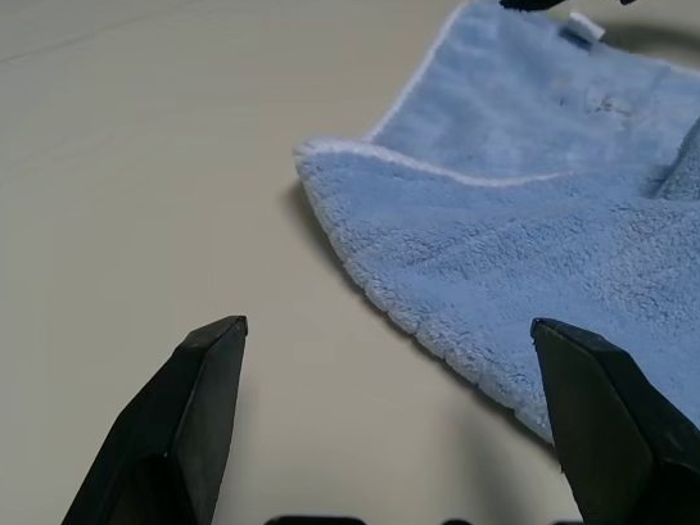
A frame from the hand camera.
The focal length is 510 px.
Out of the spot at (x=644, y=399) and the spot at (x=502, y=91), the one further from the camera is the spot at (x=502, y=91).
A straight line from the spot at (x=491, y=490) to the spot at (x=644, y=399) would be 8.2 cm long.
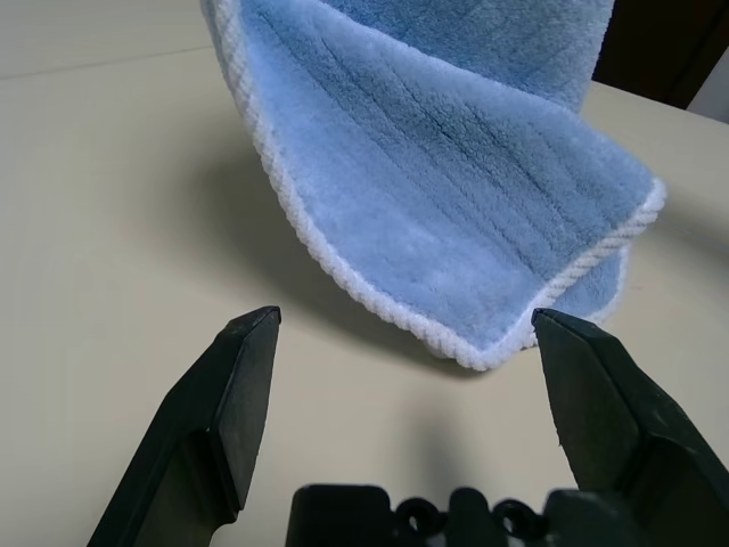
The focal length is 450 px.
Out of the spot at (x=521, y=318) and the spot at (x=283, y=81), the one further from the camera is the spot at (x=521, y=318).
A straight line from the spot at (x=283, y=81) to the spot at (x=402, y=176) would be 6.6 cm long.
